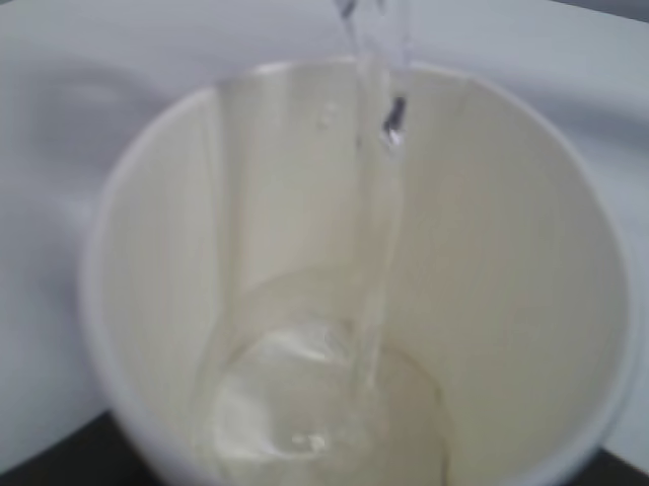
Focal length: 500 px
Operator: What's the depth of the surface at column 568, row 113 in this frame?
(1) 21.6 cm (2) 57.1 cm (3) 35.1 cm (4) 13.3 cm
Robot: 3
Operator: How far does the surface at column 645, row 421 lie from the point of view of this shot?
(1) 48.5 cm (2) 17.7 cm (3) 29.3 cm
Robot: 2
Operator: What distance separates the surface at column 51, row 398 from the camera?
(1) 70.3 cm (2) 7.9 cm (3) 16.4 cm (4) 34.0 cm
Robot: 3
